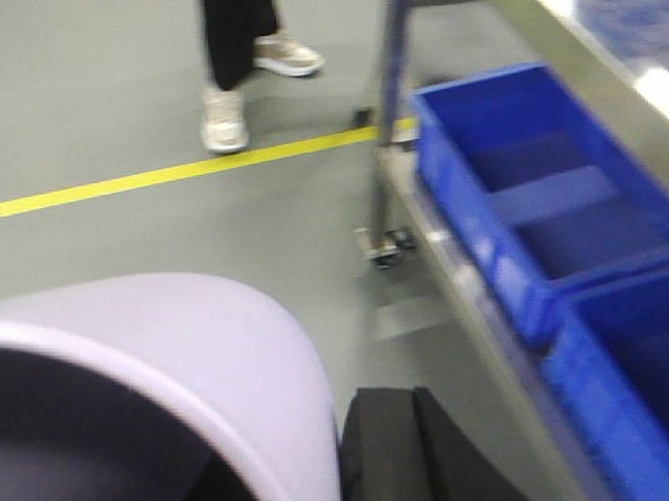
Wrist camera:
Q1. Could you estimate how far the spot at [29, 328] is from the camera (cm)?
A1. 7.3 cm.

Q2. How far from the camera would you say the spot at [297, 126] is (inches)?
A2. 80.7 in.

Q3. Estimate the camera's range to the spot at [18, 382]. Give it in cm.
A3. 12.1 cm.

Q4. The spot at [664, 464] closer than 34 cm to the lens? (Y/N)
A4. N.

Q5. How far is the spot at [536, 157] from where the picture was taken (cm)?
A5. 131.9 cm.

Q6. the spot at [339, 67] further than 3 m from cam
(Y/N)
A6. N.

